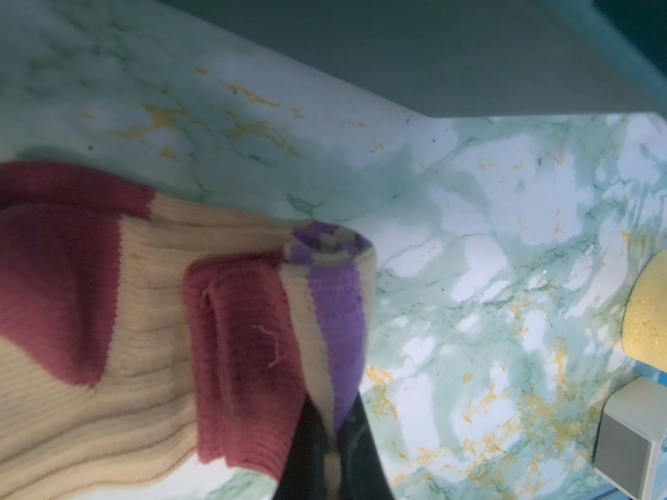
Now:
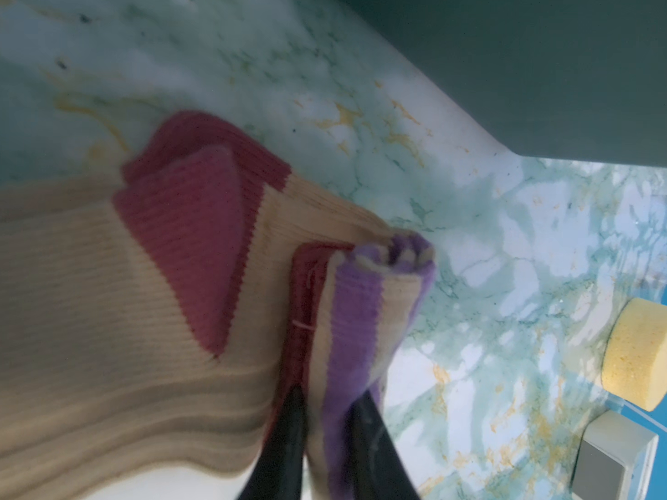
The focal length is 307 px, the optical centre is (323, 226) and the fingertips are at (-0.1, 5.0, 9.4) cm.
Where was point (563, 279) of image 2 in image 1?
[545, 247]
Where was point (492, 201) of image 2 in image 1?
[414, 177]
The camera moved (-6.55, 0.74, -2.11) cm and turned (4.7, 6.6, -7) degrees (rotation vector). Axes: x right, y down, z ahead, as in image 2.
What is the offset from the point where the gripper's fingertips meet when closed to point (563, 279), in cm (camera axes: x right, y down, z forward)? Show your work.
Same point in image 1: (545, 247)
Lens distortion: small
Corrected for the turn = (545, 247) rotated by (-4.7, -6.6, 7) degrees = (492, 293)
Disparity in x = 492 - 563 = -71 px
Pixels from centre = 492 - 323 = 169 px
Depth = (focal length × move right - pixels from centre × move ahead) / disparity = (307 × (-6.55) - 169 × (-2.11)) / (-71) = (-2010.85 - (-356.59)) / (-71) = -1654.26 / (-71) = 23.3 cm
Right of the camera ≈ 18.2 cm
Down from the camera ≈ 3.7 cm
From the fingertips = (right, down, depth) - fingertips = (18.2, 3.7, 23.3) - (-0.1, 5.0, 9.4) = (18.3, -1.3, 13.9) cm
Between the fingers? no
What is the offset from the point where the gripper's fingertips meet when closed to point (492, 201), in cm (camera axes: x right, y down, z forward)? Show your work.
Same point in image 1: (414, 177)
Lens distortion: small
Corrected for the turn = (414, 177) rotated by (-4.7, -6.6, 7) degrees = (380, 212)
Disparity in x = 380 - 492 = -112 px
Pixels from centre = 380 - 323 = 57 px
Depth = (focal length × move right - pixels from centre × move ahead) / disparity = (307 × (-6.55) - 57 × (-2.11)) / (-112) = (-2010.85 - (-120.27)) / (-112) = -1890.58 / (-112) = 16.9 cm
Right of the camera = (x - centre x) × depth / focal length = (492 - 323) × 16.9 / 307 = 9.3 cm
Down from the camera = (y - centre y) × depth / focal length = (201 - 226) × 16.9 / 307 = -1.4 cm
From the fingertips = (right, down, depth) - fingertips = (9.3, -1.4, 16.9) - (-0.1, 5.0, 9.4) = (9.4, -6.4, 7.5) cm
Between the fingers? no
